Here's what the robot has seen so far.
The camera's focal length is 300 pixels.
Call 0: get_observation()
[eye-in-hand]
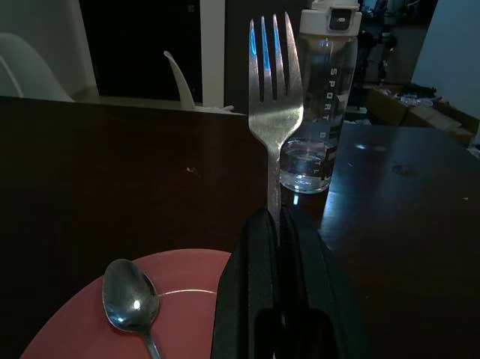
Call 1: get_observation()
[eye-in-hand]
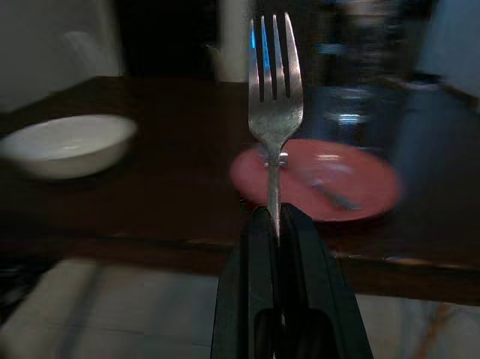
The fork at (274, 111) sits 127 millimeters from the camera.
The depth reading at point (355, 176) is 364 millimeters.
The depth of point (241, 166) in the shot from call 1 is 379 millimeters.
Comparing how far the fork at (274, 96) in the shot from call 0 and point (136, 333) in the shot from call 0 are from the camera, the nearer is the fork at (274, 96) in the shot from call 0.
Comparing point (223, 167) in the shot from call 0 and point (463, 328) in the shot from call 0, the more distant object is point (223, 167) in the shot from call 0.
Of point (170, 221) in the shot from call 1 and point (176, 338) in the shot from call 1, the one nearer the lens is point (170, 221) in the shot from call 1.
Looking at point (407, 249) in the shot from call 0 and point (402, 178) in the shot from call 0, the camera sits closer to point (407, 249) in the shot from call 0.
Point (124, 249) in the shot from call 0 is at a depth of 299 millimeters.
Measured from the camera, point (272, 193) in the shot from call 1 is 111 millimeters away.
